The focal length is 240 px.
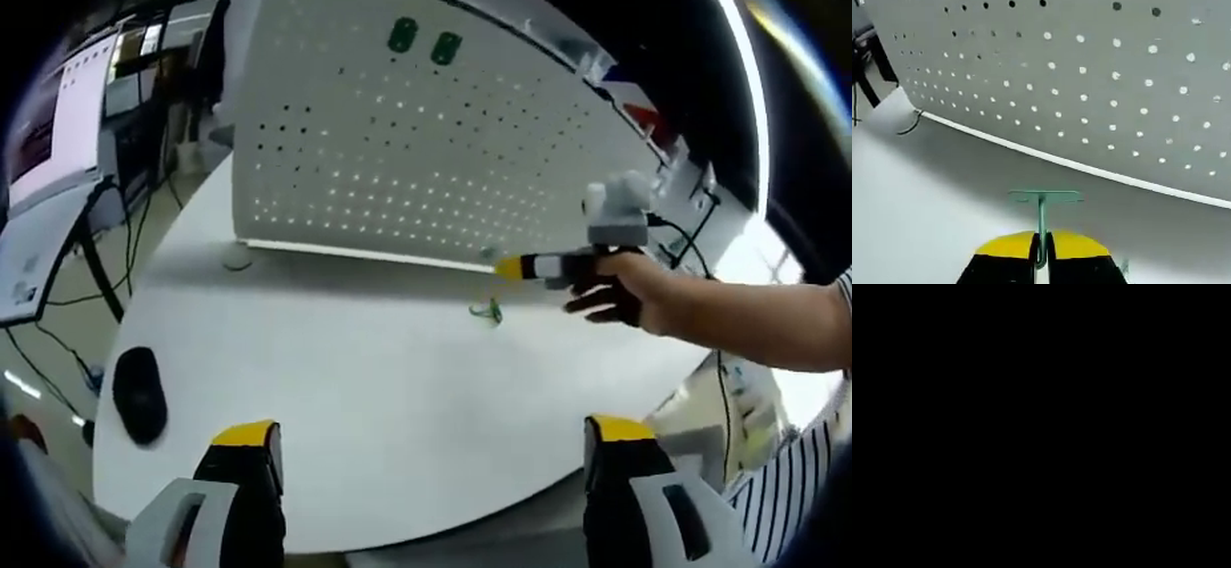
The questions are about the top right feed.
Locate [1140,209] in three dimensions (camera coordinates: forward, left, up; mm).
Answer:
(223, -100, -70)

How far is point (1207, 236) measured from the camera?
0.604 ft

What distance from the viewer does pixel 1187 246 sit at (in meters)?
0.18

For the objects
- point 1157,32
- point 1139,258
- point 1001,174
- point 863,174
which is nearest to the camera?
point 1157,32

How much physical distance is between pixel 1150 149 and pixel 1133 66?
8.2 centimetres

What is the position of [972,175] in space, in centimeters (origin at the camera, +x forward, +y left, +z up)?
(28.5, 8.5, -4.2)

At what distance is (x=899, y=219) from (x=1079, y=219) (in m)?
0.21

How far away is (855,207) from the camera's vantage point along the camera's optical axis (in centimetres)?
26.6

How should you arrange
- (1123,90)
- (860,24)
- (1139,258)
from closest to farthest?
(1123,90), (1139,258), (860,24)

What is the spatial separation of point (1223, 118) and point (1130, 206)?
5.03 inches

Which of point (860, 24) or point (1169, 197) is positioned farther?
point (860, 24)

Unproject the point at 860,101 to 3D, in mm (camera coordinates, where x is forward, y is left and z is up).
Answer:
(2081, 2001, 393)

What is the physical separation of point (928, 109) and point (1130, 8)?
1.108 ft

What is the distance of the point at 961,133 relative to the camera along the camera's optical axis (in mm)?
339

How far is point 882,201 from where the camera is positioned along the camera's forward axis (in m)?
0.27

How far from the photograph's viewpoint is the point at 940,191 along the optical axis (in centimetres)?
27.4

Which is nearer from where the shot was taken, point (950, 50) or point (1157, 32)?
point (1157, 32)

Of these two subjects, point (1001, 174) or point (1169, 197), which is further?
point (1001, 174)

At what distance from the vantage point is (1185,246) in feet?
0.61

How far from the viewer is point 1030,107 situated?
0.765 feet

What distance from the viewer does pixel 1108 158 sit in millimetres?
233

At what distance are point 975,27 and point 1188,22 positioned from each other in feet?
0.56

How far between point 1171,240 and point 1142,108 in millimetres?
132
